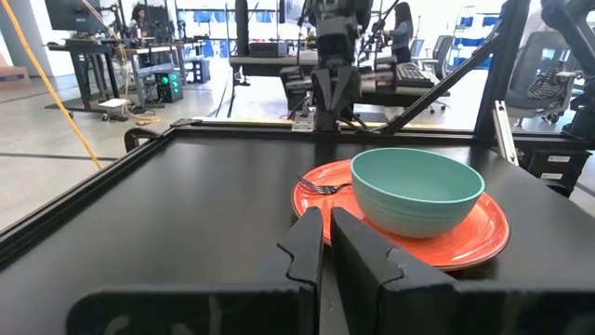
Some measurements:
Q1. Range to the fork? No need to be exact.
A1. About 17in

